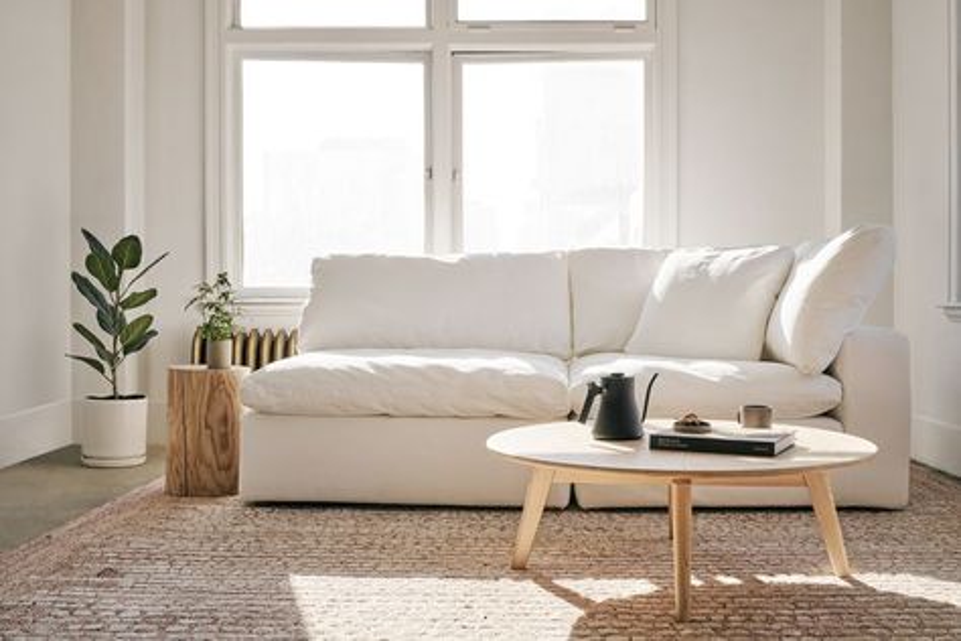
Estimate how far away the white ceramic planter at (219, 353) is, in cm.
382.8
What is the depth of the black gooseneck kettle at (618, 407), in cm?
257.4
